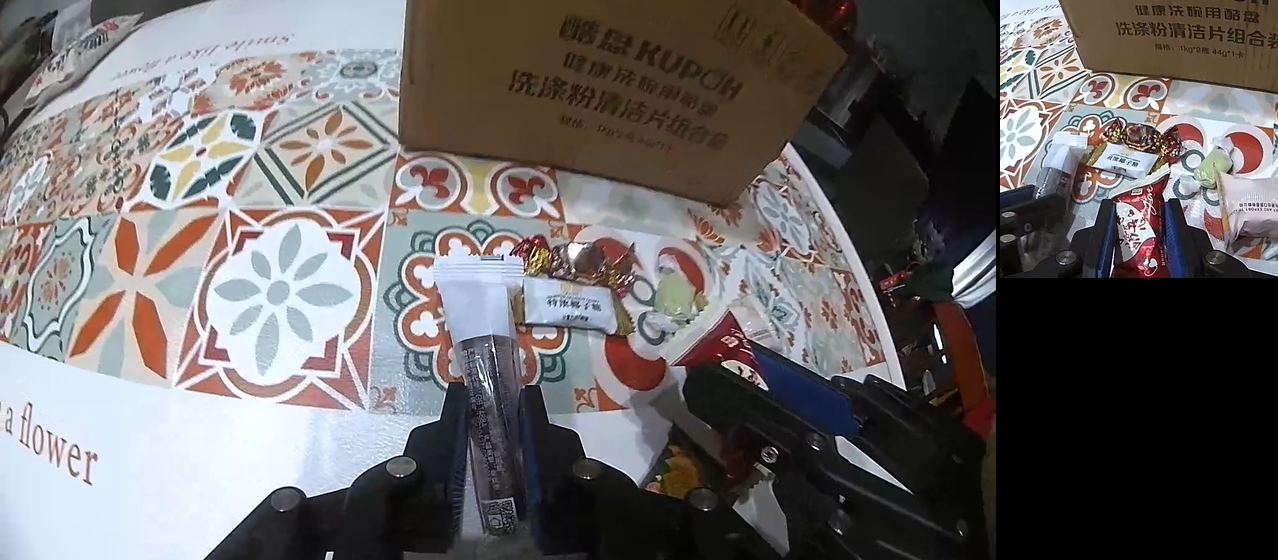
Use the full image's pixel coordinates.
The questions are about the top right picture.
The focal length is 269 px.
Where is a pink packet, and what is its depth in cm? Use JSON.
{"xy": [1267, 209], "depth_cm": 12.5}
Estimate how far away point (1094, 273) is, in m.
0.073
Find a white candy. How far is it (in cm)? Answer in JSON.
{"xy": [1125, 163], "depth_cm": 18.2}
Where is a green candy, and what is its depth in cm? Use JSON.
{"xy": [1212, 170], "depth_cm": 16.5}
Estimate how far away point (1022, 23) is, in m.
0.430
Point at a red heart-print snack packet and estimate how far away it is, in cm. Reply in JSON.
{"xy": [1139, 226], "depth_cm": 10.8}
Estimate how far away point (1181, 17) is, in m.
0.180
